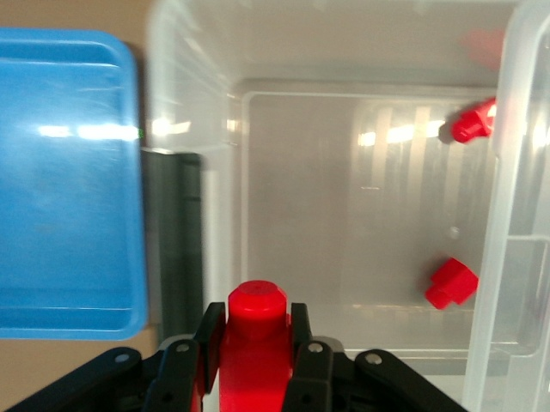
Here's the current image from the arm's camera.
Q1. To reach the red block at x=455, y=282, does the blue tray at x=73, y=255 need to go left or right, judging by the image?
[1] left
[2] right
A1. 2

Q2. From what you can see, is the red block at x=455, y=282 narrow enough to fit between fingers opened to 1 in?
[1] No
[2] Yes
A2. 1

